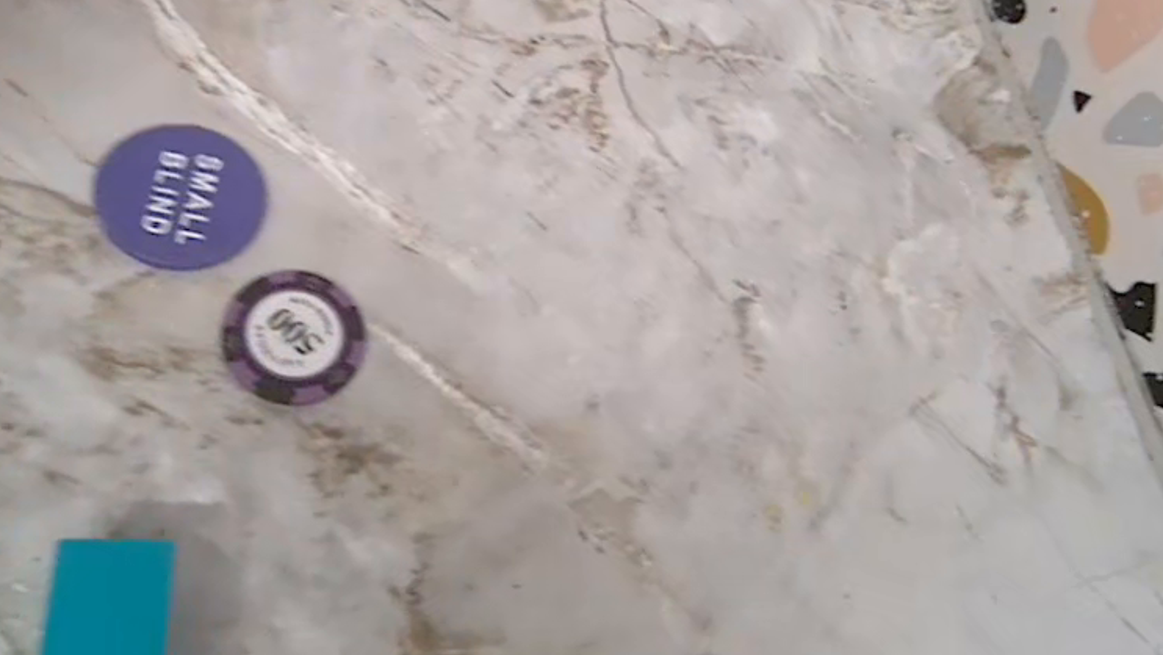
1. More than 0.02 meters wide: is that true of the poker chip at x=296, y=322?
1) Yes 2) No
1)
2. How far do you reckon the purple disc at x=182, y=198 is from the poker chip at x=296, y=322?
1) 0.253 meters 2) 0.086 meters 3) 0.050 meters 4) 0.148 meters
3)
